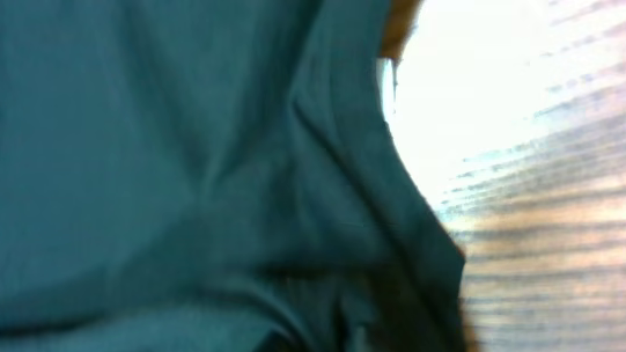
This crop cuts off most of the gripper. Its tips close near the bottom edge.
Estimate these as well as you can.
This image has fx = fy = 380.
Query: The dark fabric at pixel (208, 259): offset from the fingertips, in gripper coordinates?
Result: Left 59 millimeters, down 34 millimeters and forward 92 millimeters.
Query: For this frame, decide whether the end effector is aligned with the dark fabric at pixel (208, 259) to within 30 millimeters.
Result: No.
